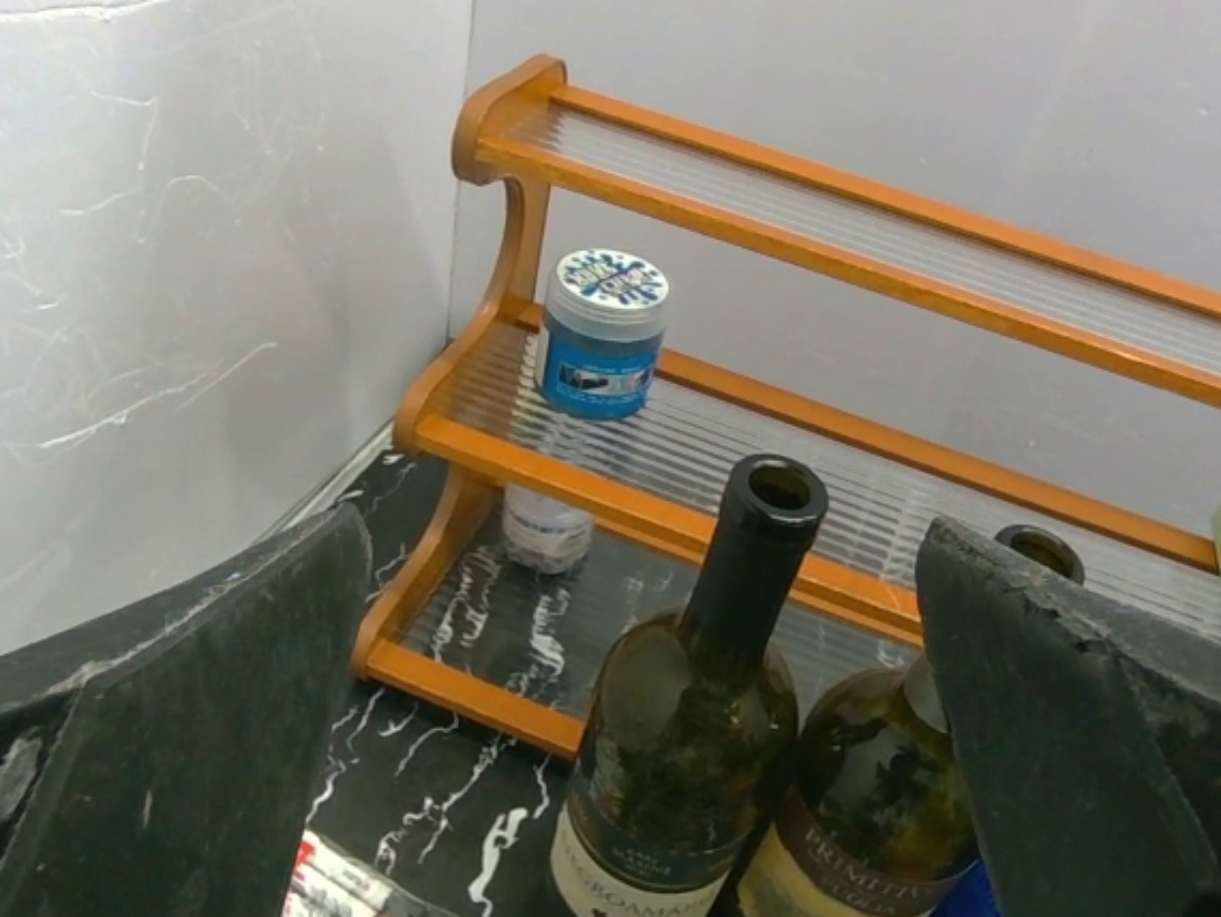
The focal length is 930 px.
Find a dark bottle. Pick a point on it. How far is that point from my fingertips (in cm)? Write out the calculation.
Where the fingertips would meet: pixel (634, 537), depth ≈ 14.9 cm
Dark bottle: pixel (695, 705), depth ≈ 30.2 cm
Forward = object depth − fingertip depth = 30.2 − 14.9 = 15.3 cm
Right of the fingertips ≈ 1.7 cm
Down from the fingertips ≈ 7.3 cm
Total distance = √(forward² + right² + down²) = √(15.3² + 1.7² + 7.3²) = 17.0 cm
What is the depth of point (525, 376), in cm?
51.0
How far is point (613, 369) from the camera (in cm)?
47.2
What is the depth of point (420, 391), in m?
0.449
